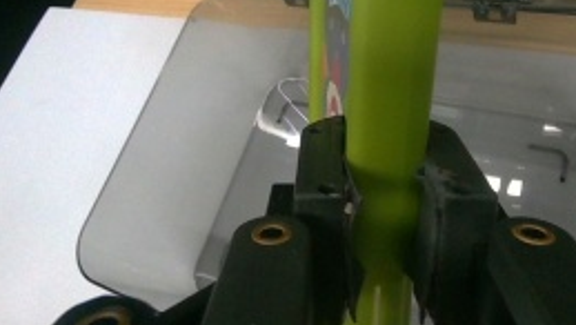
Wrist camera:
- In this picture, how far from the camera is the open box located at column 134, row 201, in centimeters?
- It's about 27.4 centimeters away.
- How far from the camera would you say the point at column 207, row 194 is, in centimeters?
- Estimated at 32.8 centimeters.
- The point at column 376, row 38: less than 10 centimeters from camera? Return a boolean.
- True
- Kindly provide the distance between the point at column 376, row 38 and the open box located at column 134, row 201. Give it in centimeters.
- Straight line: 22.6 centimeters.
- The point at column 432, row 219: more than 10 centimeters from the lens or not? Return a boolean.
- False
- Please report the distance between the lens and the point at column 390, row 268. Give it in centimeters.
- Depth: 8.8 centimeters.
